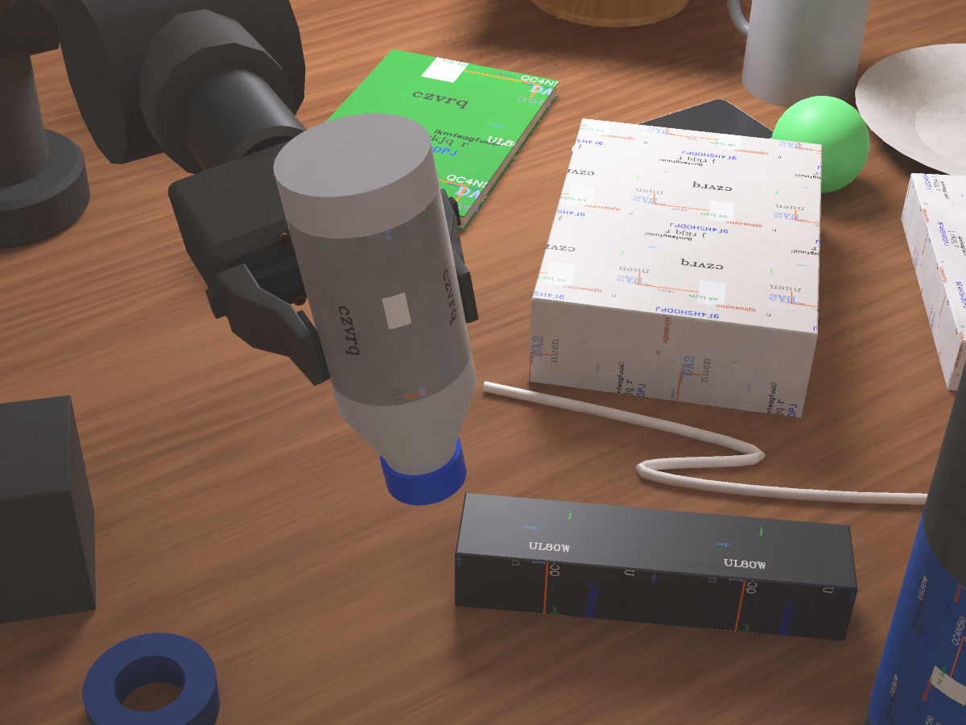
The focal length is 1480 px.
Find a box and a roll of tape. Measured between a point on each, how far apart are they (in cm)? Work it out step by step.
Box: pixel (683, 269), depth ≈ 85.9 cm
Roll of tape: pixel (152, 667), depth ≈ 68.9 cm
Gap across the image ≈ 33.3 cm
Depth gap = 85.9 - 68.9 = 17.0 cm
Total distance = √(gap across the image² + depth gap²) = √(33.3² + 17.0²) = 37.4 cm
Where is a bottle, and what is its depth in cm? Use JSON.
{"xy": [383, 292], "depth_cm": 46.4}
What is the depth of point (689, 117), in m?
1.11
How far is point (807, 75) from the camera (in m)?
1.12
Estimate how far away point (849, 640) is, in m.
0.72
